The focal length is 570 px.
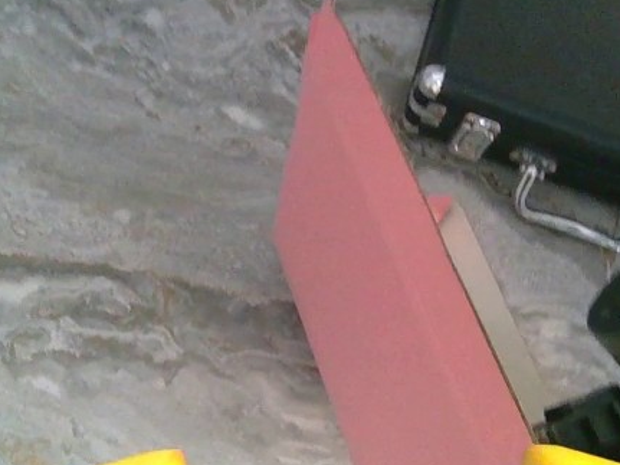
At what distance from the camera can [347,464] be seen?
33.2cm

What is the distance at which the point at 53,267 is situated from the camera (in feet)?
1.184

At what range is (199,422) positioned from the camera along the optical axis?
1.087 ft

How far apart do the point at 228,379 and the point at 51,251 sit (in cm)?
13.9

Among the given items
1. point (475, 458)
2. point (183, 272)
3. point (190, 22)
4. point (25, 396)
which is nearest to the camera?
point (475, 458)

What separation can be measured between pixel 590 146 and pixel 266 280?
0.800ft

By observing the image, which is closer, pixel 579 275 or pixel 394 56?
pixel 579 275

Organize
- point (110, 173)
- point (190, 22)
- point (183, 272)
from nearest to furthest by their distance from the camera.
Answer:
point (183, 272)
point (110, 173)
point (190, 22)

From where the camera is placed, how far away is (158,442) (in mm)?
324

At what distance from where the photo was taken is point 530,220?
16.68 inches

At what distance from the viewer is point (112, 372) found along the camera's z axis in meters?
0.338

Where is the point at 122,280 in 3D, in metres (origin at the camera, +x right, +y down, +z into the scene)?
(-0.118, 0.030, 0.363)

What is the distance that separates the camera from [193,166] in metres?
0.405

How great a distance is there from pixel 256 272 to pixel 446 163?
0.173 metres

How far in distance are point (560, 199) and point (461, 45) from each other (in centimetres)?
14.4

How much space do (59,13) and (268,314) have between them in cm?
28.3

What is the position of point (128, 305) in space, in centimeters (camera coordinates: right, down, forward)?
(-11.3, 4.6, 35.6)

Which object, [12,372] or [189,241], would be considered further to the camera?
[189,241]

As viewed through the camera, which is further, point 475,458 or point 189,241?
point 189,241

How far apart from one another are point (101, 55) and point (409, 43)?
24.5cm

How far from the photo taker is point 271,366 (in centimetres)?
35.1

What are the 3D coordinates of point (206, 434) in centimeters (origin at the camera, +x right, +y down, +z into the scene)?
(-6.1, 11.9, 32.9)

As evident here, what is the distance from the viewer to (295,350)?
35.7 centimetres
